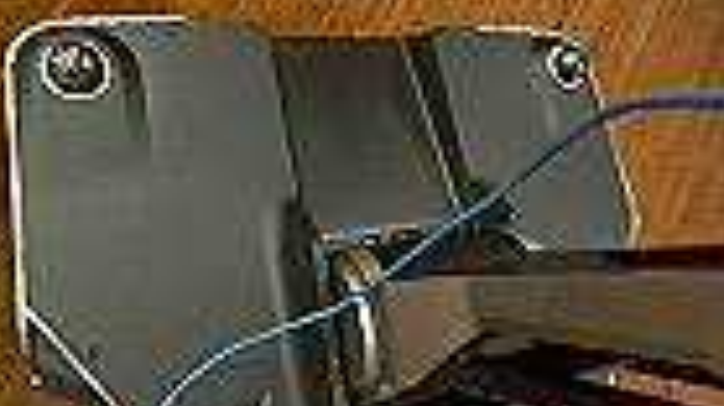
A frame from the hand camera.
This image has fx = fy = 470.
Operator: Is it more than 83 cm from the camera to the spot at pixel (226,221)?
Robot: No
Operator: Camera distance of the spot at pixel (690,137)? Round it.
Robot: About 113 cm
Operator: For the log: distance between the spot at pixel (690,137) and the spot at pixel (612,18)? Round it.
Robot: About 33 cm
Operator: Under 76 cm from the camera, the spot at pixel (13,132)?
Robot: Yes
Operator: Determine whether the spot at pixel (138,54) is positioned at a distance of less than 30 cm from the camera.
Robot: No
